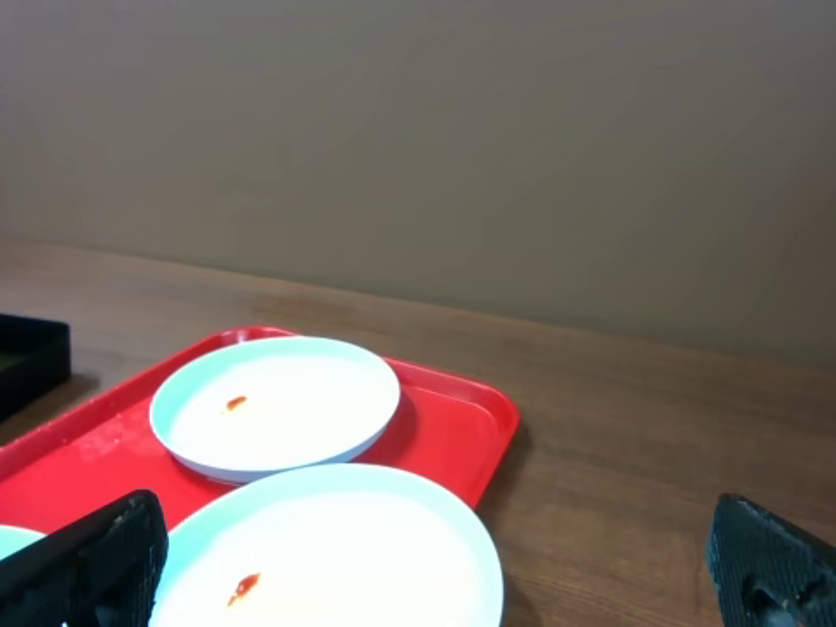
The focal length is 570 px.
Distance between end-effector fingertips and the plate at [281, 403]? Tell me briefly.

The gap is 0.376 metres.

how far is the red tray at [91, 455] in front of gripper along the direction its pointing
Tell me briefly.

0.237 metres ahead.

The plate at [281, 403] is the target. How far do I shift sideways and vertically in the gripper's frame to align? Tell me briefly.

Move 0.126 metres left and 0.181 metres down.

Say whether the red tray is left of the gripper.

yes

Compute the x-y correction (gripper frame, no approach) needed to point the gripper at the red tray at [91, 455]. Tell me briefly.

Move the gripper 0.240 metres left and 0.180 metres down.

